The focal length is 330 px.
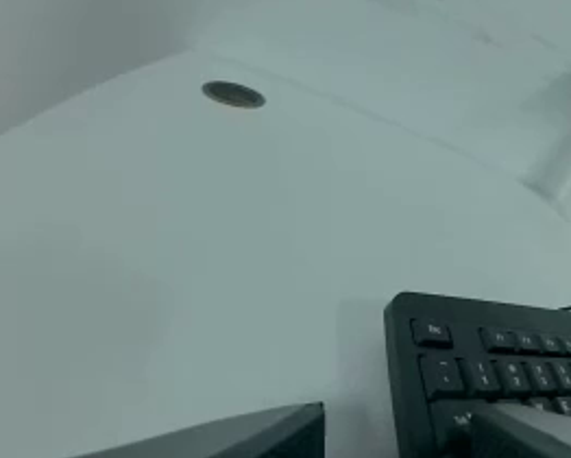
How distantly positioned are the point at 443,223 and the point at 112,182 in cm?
26.4

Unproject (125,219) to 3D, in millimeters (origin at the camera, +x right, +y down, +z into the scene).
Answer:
(-94, -6, 199)

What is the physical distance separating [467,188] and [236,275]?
0.302 metres

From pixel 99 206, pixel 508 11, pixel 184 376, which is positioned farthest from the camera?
pixel 508 11

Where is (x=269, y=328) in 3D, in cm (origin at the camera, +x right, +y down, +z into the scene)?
(-0.9, 4.9, 16.6)

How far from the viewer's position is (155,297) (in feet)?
0.544

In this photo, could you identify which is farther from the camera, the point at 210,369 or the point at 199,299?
the point at 199,299

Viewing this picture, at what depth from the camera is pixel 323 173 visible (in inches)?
11.29

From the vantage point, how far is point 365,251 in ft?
0.738

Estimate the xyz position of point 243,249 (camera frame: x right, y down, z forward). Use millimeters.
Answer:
(-25, 12, 202)

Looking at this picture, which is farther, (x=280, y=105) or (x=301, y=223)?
(x=280, y=105)

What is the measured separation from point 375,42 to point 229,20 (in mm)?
196

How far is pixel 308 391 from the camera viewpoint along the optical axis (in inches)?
5.63

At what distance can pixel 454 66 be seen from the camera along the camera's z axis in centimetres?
38.6

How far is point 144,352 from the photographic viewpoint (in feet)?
0.473

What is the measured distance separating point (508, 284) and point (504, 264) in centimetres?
2.8

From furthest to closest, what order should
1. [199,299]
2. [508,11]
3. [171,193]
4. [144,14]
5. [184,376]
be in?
[144,14] > [508,11] > [171,193] > [199,299] > [184,376]

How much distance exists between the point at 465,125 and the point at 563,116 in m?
0.171

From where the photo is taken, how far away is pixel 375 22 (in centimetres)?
38.1

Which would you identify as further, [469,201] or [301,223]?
[469,201]

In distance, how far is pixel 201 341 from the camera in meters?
0.154

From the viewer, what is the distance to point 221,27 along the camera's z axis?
424 millimetres

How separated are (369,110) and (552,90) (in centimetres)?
28.6
